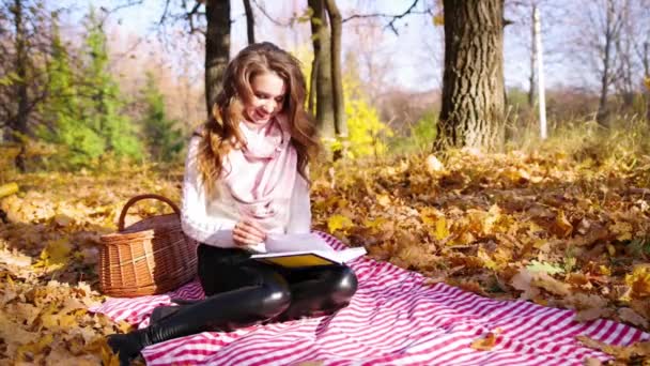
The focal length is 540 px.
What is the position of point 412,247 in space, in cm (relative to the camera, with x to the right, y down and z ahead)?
(52, 38, 322)

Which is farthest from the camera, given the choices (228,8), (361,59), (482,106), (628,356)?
(361,59)

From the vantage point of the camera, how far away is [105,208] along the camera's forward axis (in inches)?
205

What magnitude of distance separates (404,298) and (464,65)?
362 centimetres

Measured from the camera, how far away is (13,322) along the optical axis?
2357mm

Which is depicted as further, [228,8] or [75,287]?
[228,8]

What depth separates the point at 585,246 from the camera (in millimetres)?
2990

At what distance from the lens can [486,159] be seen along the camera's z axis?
5090 mm

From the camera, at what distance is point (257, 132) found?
272 cm

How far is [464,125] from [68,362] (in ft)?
14.8

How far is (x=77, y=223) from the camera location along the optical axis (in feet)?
15.2

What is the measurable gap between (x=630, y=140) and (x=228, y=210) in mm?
4110

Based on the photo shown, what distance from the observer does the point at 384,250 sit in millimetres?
3301

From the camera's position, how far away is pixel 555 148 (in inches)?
217

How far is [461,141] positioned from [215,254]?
3.62 meters

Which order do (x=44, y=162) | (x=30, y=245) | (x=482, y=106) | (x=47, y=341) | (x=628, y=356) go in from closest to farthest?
(x=628, y=356) < (x=47, y=341) < (x=30, y=245) < (x=482, y=106) < (x=44, y=162)

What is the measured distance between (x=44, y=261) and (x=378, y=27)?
7.41 metres

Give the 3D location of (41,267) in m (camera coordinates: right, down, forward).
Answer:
(-1.86, 0.55, 3.55)

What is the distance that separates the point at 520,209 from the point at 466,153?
5.09ft

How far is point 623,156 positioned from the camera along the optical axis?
460 centimetres

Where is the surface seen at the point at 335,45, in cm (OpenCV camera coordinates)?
(14, -194, 766)

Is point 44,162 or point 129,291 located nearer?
point 129,291

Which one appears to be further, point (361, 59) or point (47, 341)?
point (361, 59)
